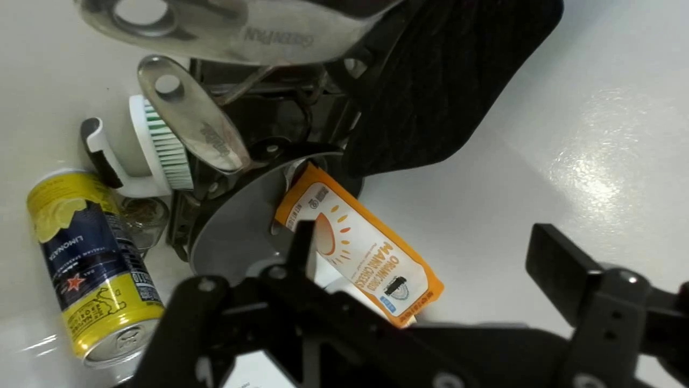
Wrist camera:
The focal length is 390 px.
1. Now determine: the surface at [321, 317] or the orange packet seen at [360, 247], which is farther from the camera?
orange packet seen at [360, 247]
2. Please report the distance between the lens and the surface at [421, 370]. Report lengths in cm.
7
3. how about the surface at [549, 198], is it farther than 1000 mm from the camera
No.
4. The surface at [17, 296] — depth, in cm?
37
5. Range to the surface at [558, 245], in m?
0.14
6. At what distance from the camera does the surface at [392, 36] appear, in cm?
24
